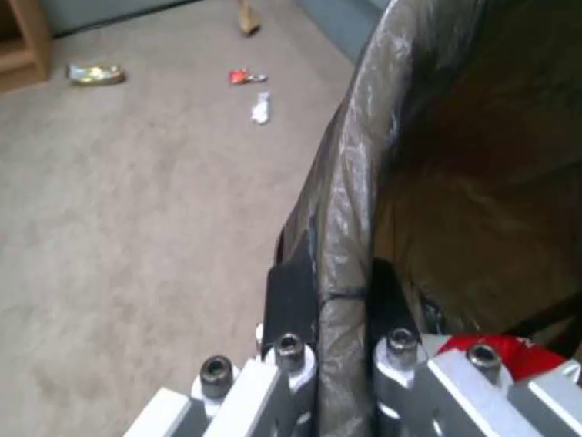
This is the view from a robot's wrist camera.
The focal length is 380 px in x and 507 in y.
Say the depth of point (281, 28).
141.1 centimeters.
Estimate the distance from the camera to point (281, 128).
101.3 centimeters.
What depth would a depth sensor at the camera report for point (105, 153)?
99.4 centimeters.
